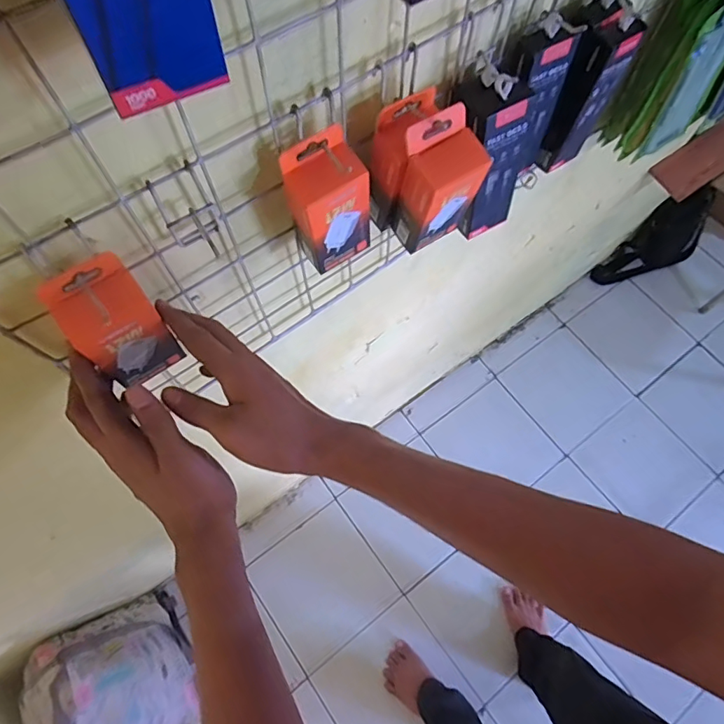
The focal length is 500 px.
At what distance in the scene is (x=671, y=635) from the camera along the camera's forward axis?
290mm

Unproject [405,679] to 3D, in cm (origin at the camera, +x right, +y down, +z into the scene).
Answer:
(10.0, 73.8, 116.5)

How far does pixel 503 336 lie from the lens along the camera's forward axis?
155.2 centimetres

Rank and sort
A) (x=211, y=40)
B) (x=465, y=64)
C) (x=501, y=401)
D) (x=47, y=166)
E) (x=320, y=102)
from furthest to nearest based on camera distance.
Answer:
(x=501, y=401), (x=465, y=64), (x=320, y=102), (x=47, y=166), (x=211, y=40)

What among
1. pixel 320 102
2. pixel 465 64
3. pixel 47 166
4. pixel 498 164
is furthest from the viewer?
pixel 498 164

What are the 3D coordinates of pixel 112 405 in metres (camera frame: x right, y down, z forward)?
(-0.168, 0.029, 0.337)

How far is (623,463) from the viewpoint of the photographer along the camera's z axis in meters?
1.40

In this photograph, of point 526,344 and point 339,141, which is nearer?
point 339,141

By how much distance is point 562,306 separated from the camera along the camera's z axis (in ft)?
5.21

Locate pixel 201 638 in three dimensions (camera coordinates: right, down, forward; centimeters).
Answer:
(-10.4, 17.9, 32.4)

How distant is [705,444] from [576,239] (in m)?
0.74

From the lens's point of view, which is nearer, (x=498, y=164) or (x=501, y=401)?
(x=498, y=164)

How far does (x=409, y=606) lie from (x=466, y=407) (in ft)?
1.83

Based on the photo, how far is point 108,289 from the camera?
341mm

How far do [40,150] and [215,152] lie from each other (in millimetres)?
105

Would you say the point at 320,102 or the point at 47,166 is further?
the point at 320,102

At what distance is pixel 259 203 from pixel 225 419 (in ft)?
0.64

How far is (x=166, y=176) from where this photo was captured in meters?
0.34

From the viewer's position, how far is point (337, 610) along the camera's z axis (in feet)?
4.08

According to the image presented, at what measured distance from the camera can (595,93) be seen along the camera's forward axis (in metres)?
0.50

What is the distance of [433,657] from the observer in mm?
1191

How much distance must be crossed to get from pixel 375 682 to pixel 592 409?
93.6 cm

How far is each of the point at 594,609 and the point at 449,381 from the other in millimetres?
1189
